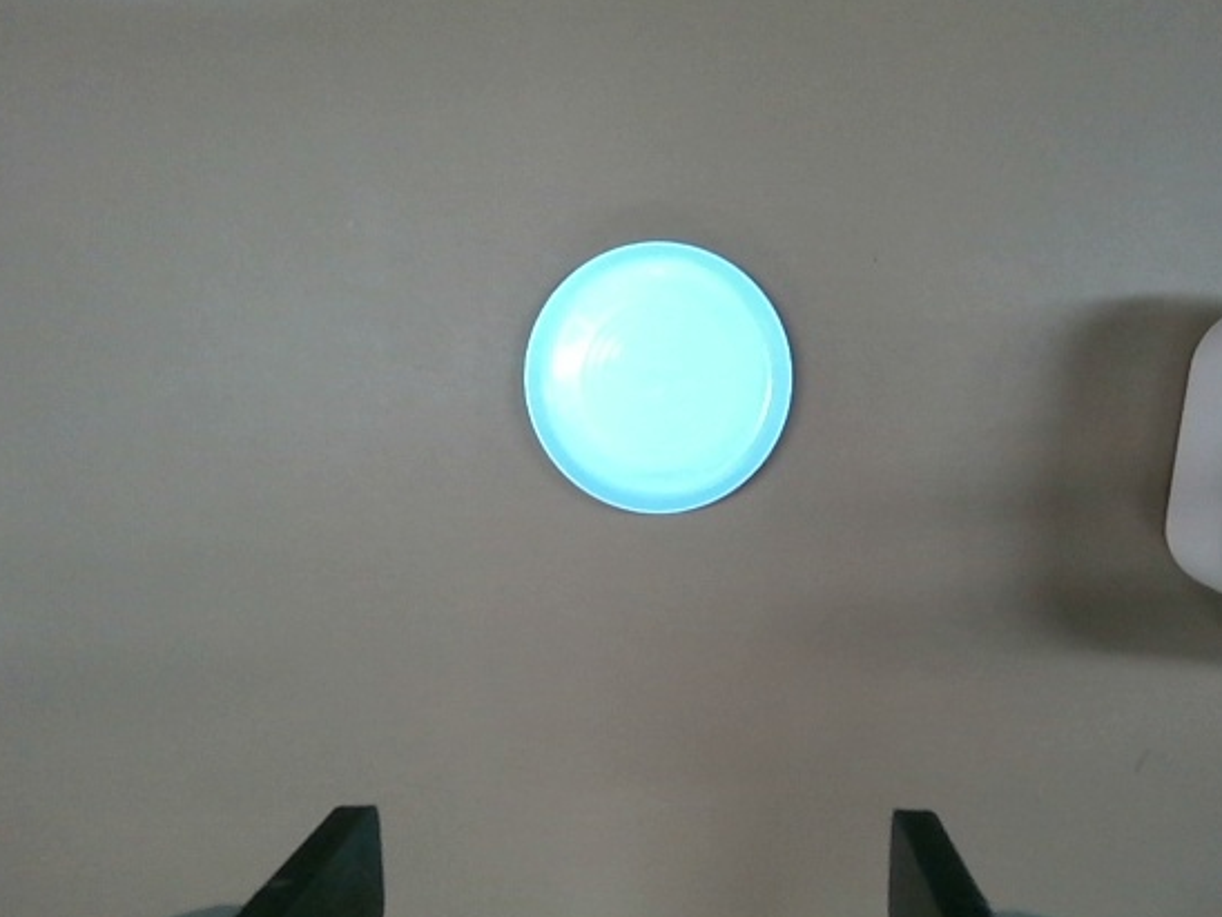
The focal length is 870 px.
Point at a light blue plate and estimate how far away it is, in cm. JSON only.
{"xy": [661, 355], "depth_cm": 60.4}
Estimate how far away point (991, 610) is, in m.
0.633
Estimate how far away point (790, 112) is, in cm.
58.6
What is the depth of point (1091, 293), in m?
0.599
